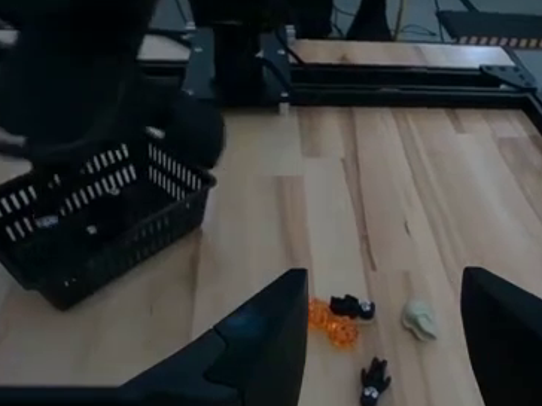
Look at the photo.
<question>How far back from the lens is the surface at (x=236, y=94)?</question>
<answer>0.571 m</answer>
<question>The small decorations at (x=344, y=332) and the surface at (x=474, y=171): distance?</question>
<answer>0.256 m</answer>
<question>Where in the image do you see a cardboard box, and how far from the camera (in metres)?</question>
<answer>This image doesn't seem to have a cardboard box in it.</answer>
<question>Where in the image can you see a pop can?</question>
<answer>This image doesn't seem to have a pop can in it.</answer>
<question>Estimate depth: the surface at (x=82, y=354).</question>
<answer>0.353 m</answer>
